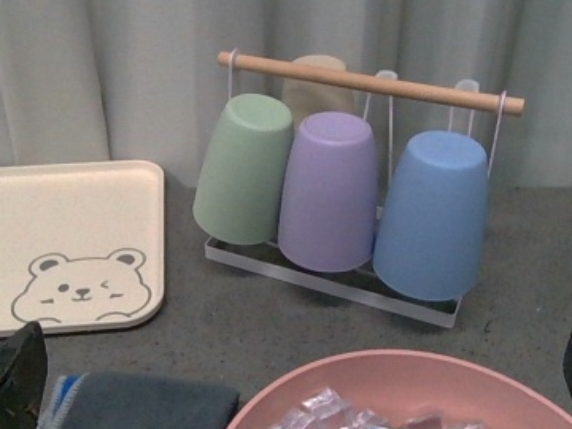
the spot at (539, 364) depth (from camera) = 0.50 meters
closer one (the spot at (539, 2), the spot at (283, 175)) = The spot at (283, 175)
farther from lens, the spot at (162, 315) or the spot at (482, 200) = The spot at (162, 315)
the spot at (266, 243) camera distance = 0.54 meters
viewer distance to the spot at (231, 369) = 0.49 meters
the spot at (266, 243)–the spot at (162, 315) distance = 0.11 meters
